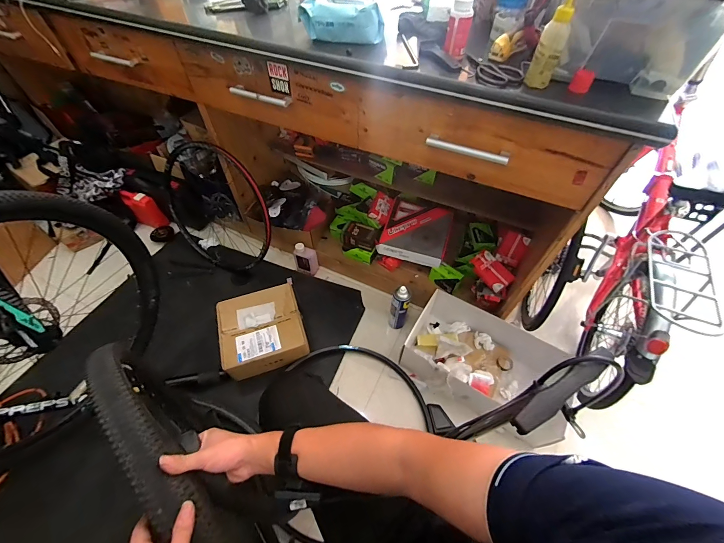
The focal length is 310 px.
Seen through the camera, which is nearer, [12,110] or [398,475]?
[398,475]

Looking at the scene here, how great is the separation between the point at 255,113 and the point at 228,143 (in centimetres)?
39.5

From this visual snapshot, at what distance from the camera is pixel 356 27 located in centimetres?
67.8

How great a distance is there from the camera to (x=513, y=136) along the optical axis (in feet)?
2.16

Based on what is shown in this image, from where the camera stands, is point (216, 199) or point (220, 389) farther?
point (216, 199)

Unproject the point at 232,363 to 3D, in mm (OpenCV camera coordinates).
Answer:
(-427, 303, 1019)

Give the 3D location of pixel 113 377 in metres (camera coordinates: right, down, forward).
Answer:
(-0.401, 0.171, 0.499)

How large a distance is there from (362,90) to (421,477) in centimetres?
76.5

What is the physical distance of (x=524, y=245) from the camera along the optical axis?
3.502ft

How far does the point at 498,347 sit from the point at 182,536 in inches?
41.53

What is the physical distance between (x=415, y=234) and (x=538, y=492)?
1030 mm

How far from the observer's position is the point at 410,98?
68.8 cm

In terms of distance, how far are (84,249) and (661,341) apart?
232.3cm

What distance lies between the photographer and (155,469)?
0.42 meters

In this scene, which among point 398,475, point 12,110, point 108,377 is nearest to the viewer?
point 398,475

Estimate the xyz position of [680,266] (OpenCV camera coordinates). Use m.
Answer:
(0.828, -0.012, 0.805)

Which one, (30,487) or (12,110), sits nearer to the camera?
(30,487)

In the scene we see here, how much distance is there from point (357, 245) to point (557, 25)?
0.88 meters

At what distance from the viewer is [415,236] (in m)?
1.22

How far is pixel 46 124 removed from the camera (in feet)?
5.29

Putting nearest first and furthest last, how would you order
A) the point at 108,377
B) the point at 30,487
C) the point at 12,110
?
the point at 108,377 < the point at 30,487 < the point at 12,110

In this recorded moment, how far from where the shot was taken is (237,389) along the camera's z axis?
1.18 m

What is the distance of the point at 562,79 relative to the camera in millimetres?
589
